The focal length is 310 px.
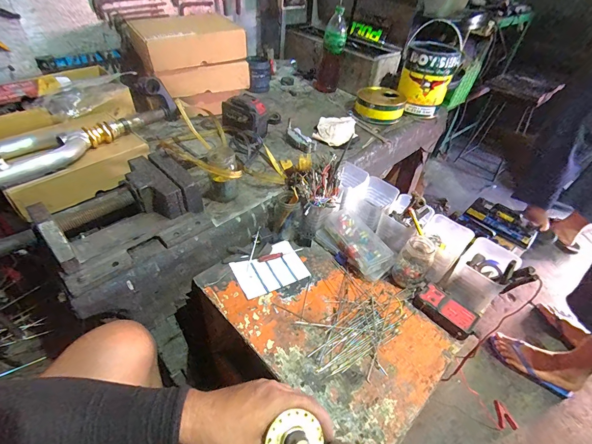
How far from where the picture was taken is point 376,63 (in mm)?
1100

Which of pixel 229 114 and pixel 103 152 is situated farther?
pixel 229 114

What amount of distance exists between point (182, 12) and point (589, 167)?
1.664m

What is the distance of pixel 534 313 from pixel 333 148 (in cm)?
102.3

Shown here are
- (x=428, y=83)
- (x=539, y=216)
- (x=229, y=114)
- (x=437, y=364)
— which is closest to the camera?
(x=437, y=364)

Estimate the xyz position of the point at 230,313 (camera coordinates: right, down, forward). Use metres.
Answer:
(-0.119, 0.168, 0.567)

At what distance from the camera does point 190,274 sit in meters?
0.617

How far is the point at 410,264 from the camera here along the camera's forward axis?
62.1cm

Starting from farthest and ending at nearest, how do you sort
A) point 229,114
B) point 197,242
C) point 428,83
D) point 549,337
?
point 549,337 → point 428,83 → point 229,114 → point 197,242

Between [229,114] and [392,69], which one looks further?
[392,69]

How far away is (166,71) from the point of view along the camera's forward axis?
2.703 feet

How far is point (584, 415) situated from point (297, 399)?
3.648ft

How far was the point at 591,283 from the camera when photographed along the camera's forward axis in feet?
2.589

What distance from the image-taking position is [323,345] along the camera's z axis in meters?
0.534

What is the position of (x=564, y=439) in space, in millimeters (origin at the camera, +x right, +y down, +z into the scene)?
(766, 620, 885)

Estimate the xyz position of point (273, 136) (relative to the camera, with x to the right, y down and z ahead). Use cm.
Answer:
(-6.6, -25.0, 91.0)

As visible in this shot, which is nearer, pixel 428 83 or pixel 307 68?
pixel 428 83

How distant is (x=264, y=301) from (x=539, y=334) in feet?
3.698

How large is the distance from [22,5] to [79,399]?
0.931 m

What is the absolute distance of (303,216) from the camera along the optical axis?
0.683m

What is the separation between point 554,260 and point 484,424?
0.950m

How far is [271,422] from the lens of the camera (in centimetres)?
32.8

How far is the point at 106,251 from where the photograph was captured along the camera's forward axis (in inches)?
20.53
